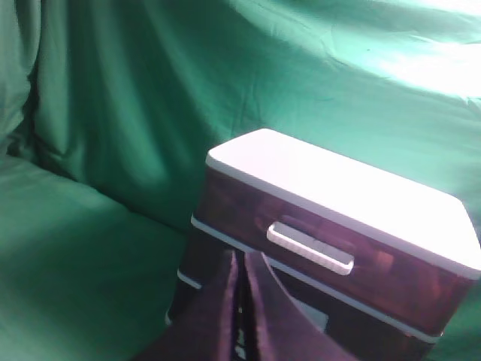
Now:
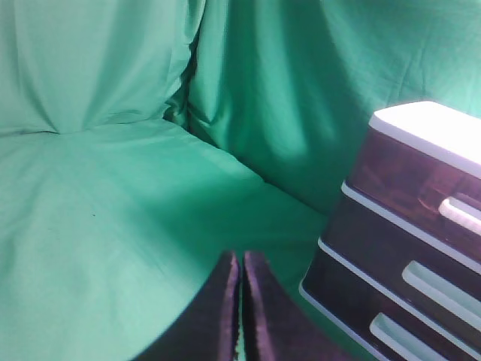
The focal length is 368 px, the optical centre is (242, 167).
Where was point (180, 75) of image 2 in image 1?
[21, 108]
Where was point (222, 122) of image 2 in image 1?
[76, 155]
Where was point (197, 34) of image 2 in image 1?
[35, 65]
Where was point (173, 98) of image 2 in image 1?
[16, 132]
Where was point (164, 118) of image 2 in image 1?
[8, 153]
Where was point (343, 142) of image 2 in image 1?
[199, 168]
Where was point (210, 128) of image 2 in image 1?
[63, 161]
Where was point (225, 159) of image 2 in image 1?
[85, 192]
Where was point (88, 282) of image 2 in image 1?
out of view
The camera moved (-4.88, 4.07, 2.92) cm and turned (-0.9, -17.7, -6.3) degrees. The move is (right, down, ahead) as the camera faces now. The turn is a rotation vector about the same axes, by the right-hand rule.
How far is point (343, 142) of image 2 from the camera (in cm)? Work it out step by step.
Match in image 1: (199, 168)
Lens distortion: small
With the camera's turn undone = (199, 168) rotated by (0.9, 17.7, 6.3) degrees = (314, 164)
Parallax in x = 314 - 343 = -29 px
Pixels from centre = 314 - 242 = 72 px
Depth = (focal length · move right - pixels from centre · move ahead) / parallax = (368 · (-4.88) - 72 · 2.92) / (-29) = (-1795.84 - 210.24) / (-29) = -2006.08 / (-29) = 69.2 cm
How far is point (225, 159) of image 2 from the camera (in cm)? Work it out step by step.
Match in image 1: (85, 192)
Lens distortion: small
With the camera's turn undone = (85, 192) rotated by (0.9, 17.7, 6.3) degrees = (206, 174)
Parallax in x = 206 - 225 = -19 px
Pixels from centre = 206 - 242 = -36 px
Depth = (focal length · move right - pixels from centre · move ahead) / parallax = (368 · (-4.88) - (-36) · 2.92) / (-19) = (-1795.84 - (-105.12)) / (-19) = -1690.72 / (-19) = 89.0 cm
